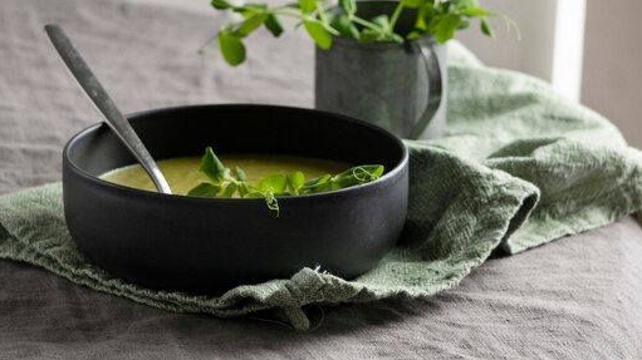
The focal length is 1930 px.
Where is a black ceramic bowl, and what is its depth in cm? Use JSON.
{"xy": [234, 222], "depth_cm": 87.7}
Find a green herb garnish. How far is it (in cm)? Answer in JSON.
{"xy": [273, 181], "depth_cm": 90.9}
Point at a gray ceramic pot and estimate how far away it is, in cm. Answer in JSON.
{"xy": [385, 79], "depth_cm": 110.7}
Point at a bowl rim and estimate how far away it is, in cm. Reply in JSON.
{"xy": [235, 201], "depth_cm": 87.3}
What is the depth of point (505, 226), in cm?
96.9
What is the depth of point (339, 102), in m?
1.123
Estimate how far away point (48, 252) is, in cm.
94.2
